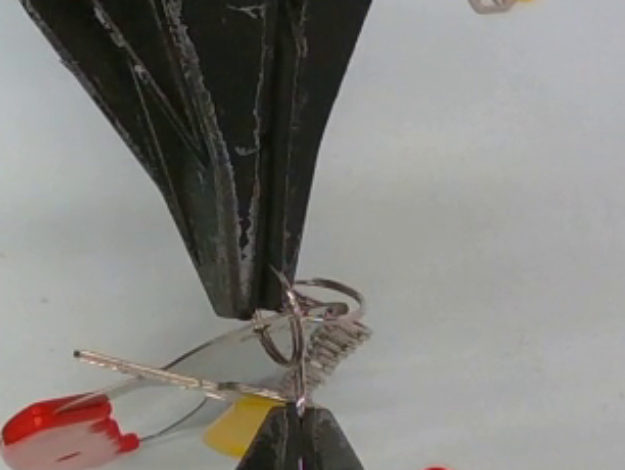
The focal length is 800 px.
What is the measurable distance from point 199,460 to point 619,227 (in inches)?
9.21

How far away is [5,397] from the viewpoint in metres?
0.279

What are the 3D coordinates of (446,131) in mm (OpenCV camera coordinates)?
(62, -47, 381)

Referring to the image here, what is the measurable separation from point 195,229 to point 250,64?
42 mm

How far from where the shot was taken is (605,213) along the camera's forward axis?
0.393 m

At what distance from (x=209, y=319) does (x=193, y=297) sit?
1.1 cm

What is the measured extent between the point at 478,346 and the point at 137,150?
221 millimetres

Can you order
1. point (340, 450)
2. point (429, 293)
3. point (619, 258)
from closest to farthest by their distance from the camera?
point (340, 450)
point (429, 293)
point (619, 258)

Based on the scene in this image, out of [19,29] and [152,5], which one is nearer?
[152,5]

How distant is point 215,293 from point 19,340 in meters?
0.157

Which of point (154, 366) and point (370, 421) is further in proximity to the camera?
point (370, 421)

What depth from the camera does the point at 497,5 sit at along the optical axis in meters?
0.420

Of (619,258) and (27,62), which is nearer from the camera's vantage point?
(27,62)

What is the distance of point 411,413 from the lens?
32.3 centimetres

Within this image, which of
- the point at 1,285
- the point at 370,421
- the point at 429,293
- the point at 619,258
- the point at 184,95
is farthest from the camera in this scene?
the point at 619,258

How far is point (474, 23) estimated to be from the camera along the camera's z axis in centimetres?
41.2

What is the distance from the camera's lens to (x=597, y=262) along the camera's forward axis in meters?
0.380

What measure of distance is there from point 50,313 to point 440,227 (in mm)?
171

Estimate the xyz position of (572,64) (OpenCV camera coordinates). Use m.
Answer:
(0.133, -0.086, 0.422)

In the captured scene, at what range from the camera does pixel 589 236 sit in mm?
384

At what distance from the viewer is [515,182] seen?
383mm

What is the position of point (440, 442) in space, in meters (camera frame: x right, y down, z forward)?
(0.053, 0.085, 0.322)

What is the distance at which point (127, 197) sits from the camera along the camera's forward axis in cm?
32.1
